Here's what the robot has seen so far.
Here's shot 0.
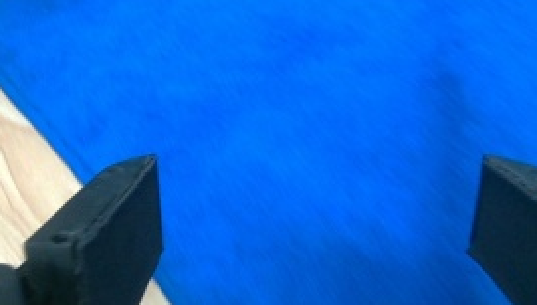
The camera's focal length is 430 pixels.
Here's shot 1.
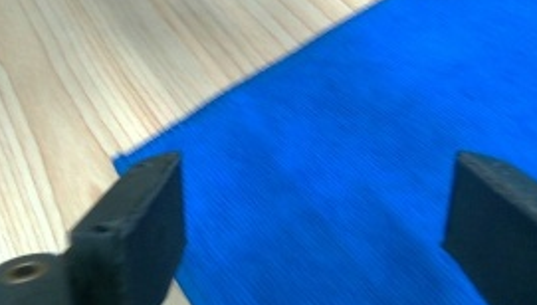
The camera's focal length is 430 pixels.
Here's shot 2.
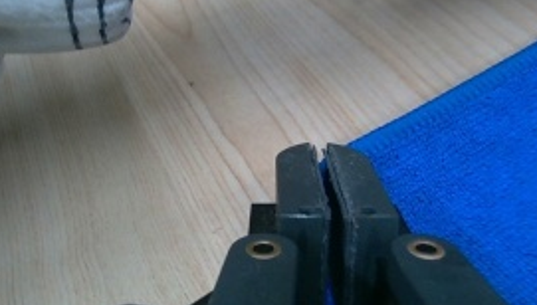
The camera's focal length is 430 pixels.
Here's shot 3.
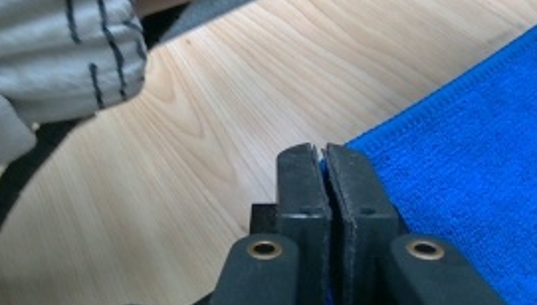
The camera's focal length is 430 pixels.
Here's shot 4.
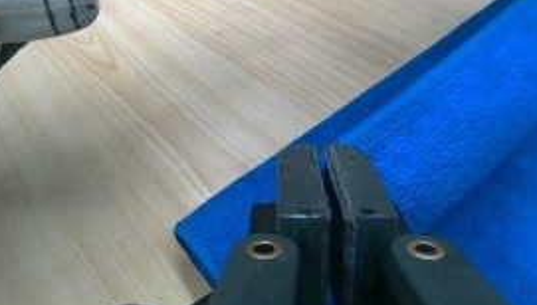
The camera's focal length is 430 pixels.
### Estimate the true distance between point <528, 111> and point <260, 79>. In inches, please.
5.8in

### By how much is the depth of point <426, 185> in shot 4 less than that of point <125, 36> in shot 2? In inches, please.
2.7in

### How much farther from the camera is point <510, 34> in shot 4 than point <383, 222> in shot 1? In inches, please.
1.2in

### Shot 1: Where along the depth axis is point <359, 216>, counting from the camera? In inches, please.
5.2in

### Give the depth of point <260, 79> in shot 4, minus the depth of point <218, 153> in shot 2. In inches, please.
4.1in

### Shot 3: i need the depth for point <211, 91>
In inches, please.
10.8in

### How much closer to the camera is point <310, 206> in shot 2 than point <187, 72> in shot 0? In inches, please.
4.0in

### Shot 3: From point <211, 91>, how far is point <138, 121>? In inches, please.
1.9in

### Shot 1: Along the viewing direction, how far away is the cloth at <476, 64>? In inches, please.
6.2in

